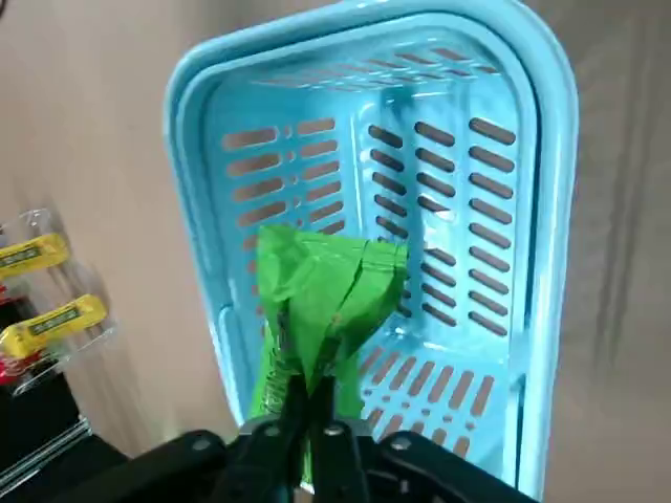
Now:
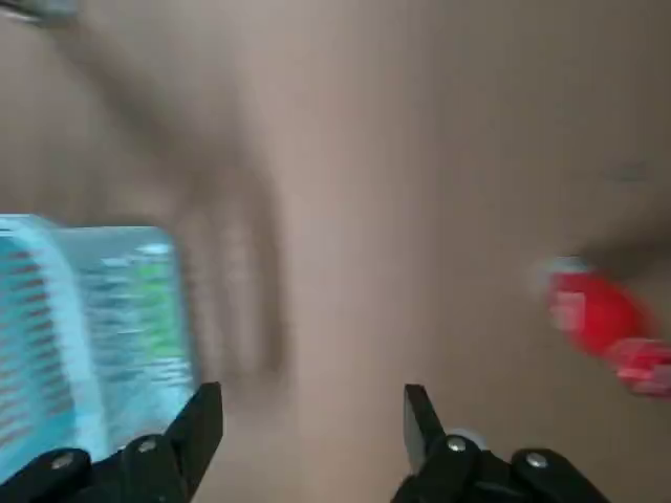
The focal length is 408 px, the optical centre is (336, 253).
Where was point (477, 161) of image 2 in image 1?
out of view
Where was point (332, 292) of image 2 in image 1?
out of view
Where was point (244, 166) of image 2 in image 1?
out of view
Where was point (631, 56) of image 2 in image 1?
out of view
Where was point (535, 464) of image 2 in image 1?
on the gripper
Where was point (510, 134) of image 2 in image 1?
out of view
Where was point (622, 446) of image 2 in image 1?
out of view
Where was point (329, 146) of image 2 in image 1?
out of view
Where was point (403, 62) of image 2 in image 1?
out of view
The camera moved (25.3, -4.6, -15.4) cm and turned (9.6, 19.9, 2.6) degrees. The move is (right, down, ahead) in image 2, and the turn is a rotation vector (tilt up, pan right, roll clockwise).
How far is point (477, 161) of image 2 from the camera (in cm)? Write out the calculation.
Same point in image 1: out of view, so can't triangulate
Depth ≈ 39.2 cm
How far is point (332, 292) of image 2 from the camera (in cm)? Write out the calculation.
Same point in image 1: out of view, so can't triangulate
Depth ≈ 45.7 cm
